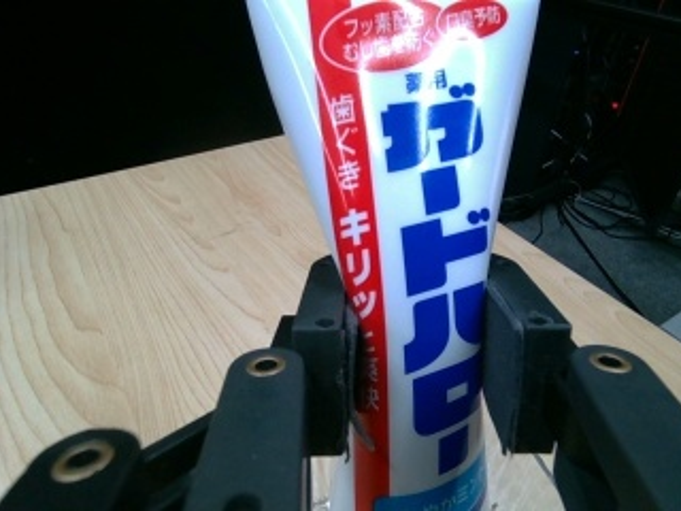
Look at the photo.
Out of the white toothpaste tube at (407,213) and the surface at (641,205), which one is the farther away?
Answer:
surface at (641,205)
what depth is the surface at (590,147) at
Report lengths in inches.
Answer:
69.4
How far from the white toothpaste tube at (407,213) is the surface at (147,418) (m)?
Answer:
0.248
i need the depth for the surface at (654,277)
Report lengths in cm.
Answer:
144.1
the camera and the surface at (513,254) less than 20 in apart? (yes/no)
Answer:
Yes.
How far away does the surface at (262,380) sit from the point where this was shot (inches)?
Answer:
2.5
